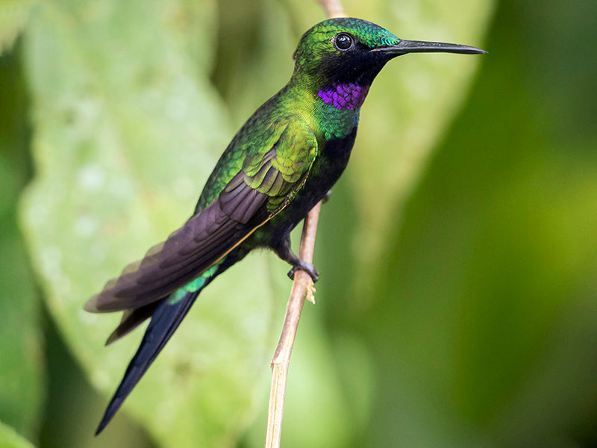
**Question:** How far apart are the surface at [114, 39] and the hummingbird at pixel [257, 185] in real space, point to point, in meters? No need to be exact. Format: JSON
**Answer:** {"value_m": 0.07}

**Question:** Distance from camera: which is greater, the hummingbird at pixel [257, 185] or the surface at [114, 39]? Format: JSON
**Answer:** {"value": "surface at [114, 39]"}

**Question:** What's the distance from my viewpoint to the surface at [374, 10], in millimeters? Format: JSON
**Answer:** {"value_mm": 288}

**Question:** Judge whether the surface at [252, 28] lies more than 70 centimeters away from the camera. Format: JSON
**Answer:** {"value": false}

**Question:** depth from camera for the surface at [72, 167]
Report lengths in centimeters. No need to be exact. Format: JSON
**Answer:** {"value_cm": 27}

